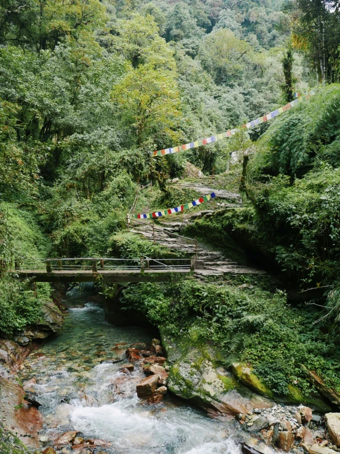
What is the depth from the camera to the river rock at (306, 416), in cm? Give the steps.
Edge pixels: (305, 406), (305, 423)
Physical size parallel to the image plane ~ 36.5 cm
Apparent size = 423 - 406 = 17 px
Focal length ~ 310 px
Distance = focal length * physical size / apparent size = 310 * 36.5 / 17 = 665.6 cm
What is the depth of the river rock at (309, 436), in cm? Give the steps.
Edge pixels: (307, 427), (307, 445)
Physical size parallel to the image plane ~ 35.1 cm
Apparent size = 445 - 427 = 18 px
Distance = focal length * physical size / apparent size = 310 * 35.1 / 18 = 604.5 cm
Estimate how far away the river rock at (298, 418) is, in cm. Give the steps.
Edge pixels: (295, 413), (301, 423)
Physical size parallel to the image plane ~ 26.3 cm
Apparent size = sqrt((301 - 295)**2 + (423 - 413)**2) = 12 px
Distance = focal length * physical size / apparent size = 310 * 26.3 / 12 = 679.4 cm
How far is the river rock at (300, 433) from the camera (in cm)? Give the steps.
Edge pixels: (302, 425), (298, 439)
Physical size parallel to the image plane ~ 28.9 cm
Apparent size = sqrt((302 - 298)**2 + (439 - 425)**2) = 15 px
Distance = focal length * physical size / apparent size = 310 * 28.9 / 15 = 597.3 cm
